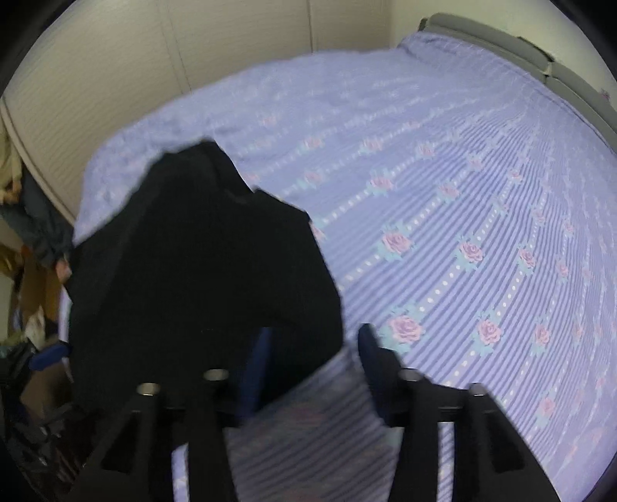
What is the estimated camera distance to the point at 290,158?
0.241 metres

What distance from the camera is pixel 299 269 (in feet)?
0.538

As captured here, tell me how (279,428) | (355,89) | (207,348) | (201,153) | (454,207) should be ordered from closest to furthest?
(279,428), (207,348), (454,207), (201,153), (355,89)

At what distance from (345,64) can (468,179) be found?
53.8cm

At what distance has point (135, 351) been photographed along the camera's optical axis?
0.140 metres

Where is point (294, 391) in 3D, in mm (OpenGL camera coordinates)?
(-8, -77, -131)

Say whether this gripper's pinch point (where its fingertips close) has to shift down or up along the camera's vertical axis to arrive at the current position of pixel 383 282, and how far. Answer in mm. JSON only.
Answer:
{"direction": "up", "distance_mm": 24}

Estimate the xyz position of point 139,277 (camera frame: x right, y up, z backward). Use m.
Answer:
(-0.149, -0.012, -0.172)

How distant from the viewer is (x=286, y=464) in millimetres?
106

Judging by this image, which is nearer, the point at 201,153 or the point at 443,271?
the point at 443,271

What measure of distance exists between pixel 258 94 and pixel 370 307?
0.450m

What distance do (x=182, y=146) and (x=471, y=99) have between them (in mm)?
598

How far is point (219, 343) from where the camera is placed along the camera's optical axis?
0.143 metres

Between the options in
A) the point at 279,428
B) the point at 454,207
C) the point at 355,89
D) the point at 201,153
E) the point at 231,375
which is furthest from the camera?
the point at 355,89

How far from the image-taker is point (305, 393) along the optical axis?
12.9cm

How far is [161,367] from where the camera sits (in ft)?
0.445

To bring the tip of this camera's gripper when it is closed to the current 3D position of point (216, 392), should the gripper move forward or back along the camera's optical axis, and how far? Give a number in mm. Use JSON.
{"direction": "back", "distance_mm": 58}

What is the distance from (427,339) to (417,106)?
1.181 ft

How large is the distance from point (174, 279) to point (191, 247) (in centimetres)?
3.0

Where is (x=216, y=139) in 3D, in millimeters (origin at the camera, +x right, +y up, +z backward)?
(-134, 183, -294)

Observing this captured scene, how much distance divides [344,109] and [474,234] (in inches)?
10.07

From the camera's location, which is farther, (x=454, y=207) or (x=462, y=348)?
(x=454, y=207)

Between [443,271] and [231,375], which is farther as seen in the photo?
[443,271]

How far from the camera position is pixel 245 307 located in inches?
6.03

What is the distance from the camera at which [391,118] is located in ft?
0.894

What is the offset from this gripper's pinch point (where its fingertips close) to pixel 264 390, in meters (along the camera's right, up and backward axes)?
(-0.028, -0.041, -0.001)

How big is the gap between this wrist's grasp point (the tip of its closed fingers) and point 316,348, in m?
0.020
